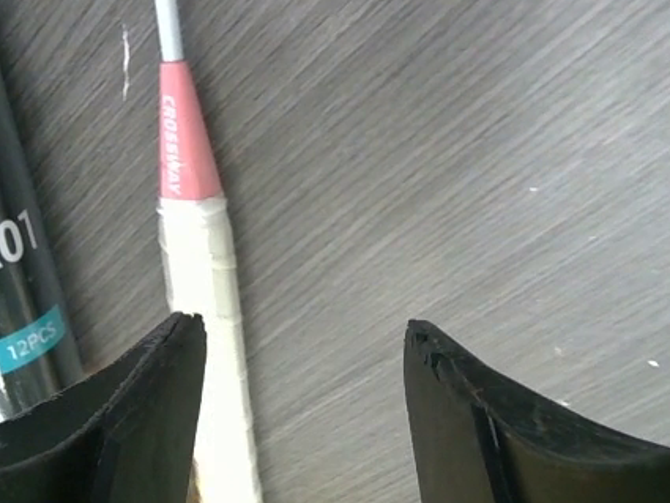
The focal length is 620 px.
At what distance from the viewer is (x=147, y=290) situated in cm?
25.1

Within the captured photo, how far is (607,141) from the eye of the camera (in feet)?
0.636

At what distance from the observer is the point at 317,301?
0.238 metres

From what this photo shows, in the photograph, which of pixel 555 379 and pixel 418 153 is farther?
pixel 555 379

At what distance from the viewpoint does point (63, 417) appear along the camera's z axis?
83 mm

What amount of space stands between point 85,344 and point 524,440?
0.781ft

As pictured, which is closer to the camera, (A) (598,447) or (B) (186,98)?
(A) (598,447)

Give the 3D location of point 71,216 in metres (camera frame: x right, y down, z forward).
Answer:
(-0.105, -0.014, 0.244)

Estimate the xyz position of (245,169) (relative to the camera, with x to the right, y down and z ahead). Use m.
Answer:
(-0.032, -0.029, 0.222)

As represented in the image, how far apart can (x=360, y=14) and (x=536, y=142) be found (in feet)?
0.226

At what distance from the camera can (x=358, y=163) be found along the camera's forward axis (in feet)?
0.697

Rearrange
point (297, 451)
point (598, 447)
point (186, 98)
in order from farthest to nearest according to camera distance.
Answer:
point (297, 451), point (186, 98), point (598, 447)

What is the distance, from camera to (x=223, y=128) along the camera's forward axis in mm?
217

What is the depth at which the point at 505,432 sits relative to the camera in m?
0.078

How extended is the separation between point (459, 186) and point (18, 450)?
16.6 centimetres

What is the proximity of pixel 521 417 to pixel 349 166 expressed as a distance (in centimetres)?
14.1

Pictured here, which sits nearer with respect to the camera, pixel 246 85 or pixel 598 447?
pixel 598 447

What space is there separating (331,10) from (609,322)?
5.57 inches

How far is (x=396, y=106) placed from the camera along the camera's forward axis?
0.663ft

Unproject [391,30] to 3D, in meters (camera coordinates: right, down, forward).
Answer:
(0.018, -0.069, 0.193)

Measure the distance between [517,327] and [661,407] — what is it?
2.38 inches

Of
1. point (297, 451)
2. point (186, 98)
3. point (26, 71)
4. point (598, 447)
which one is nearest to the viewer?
point (598, 447)

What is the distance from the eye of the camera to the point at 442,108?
20.0 cm
